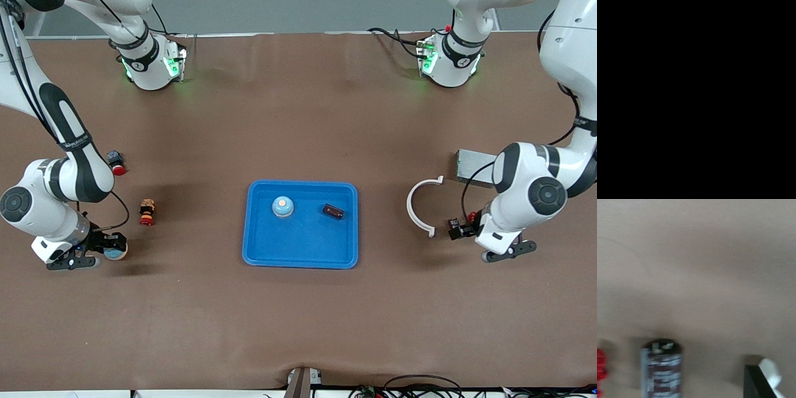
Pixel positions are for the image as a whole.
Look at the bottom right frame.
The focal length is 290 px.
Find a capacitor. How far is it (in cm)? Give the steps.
Position in the image: (660, 378)
Edge pixels: (641, 376), (681, 376)
Span in the image = 681 − 641 = 40 px
Real span ≈ 2.9 cm
Depth = focal length × real span ÷ span in the image = 290 × 2.9 ÷ 40 = 21.0 cm
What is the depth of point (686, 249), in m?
0.209
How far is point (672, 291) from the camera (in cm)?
21.6
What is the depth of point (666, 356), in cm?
20.0
